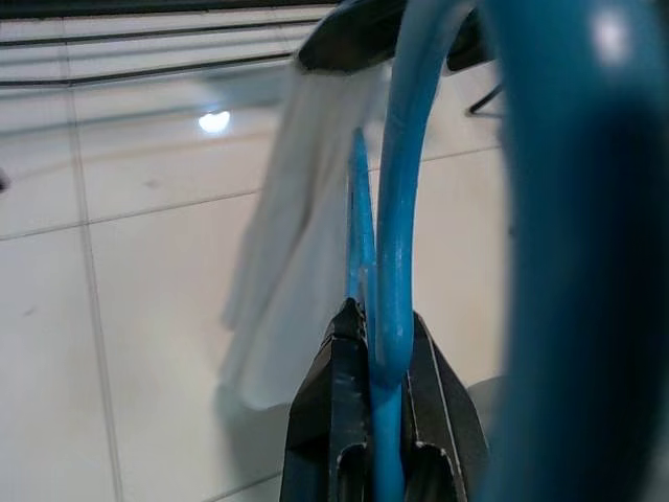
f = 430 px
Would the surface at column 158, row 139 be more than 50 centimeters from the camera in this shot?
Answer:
yes
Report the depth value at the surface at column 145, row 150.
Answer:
I'd estimate 85.3 centimeters.
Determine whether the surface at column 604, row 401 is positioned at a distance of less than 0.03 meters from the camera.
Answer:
no
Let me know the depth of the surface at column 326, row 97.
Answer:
I'd say 20.7 centimeters.
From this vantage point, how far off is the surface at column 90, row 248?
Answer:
74.2 centimeters or so.
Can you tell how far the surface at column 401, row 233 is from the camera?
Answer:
The depth is 7.0 centimeters.
